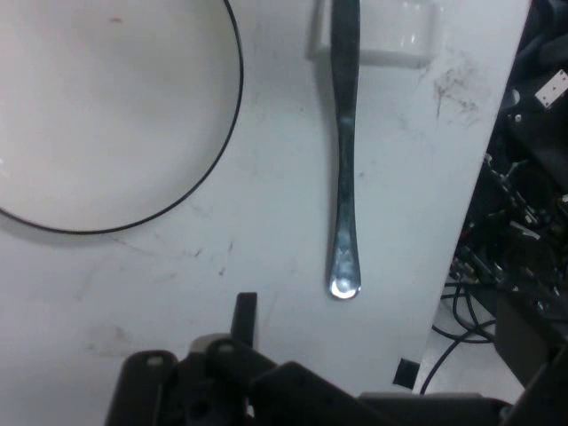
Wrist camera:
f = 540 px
> Estimate the real-world distance between the knife near (344, 169) and point (78, 23). Roughly is fine. Say it as you would aloud.
one hundred seventy-nine millimetres
> Guess how far the plate near (106, 106) is from the lens. Roughly is fine. Say it as you would aloud.
three hundred twenty-three millimetres
> Can you measure the plate near (106, 106) to point (474, 152)? Roughly is fine. Say it as you would aloud.
two hundred twenty-seven millimetres
> Camera-to-point (441, 92) range? Roughly is fine. Say it as you would aloud.
three hundred thirty-five millimetres
> From this vantage point, how far off is the knife near (344, 169)? Roughly is fine. Say it as you would aloud.
three hundred thirty-two millimetres
> Estimate the distance from the camera to point (3, 270). Roughly is fine. Say it as you would aloud.
three hundred thirty-one millimetres
> What depth would a depth sensor at the camera report for point (78, 23)? Roughly is fine. Say it as you would aloud.
three hundred seventeen millimetres
> So is point (127, 282) further from the camera than 200 millimetres, would you say? (yes/no)
yes
